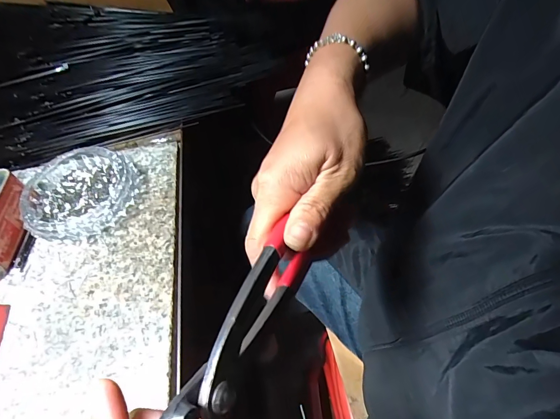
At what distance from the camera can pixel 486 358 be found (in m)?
0.203

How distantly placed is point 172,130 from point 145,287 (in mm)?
260

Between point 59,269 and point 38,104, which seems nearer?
point 59,269

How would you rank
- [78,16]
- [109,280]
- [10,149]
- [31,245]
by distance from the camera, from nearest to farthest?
[109,280], [31,245], [10,149], [78,16]

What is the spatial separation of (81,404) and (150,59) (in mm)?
499

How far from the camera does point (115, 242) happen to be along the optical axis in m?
0.372

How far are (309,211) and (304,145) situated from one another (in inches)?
1.49

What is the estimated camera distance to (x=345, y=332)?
0.496 meters

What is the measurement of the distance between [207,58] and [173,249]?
350 millimetres

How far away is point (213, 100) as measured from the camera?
1.678 ft

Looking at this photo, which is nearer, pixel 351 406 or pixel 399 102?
pixel 399 102

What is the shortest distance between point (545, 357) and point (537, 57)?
18.5cm

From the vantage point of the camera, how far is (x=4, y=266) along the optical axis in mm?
359

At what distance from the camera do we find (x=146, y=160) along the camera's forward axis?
1.465ft

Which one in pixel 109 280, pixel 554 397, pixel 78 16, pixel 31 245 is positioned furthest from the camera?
pixel 78 16

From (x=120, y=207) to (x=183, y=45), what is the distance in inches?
13.17

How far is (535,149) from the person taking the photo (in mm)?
204

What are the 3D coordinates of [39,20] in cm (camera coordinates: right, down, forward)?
(-40.1, -31.6, 57.2)

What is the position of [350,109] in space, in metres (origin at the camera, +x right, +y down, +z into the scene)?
(0.043, -0.061, 0.210)

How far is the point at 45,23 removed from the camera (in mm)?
577

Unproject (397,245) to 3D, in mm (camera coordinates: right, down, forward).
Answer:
(113, 35, 332)

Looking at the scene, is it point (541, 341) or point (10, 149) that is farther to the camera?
point (10, 149)

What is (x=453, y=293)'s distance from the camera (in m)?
0.260
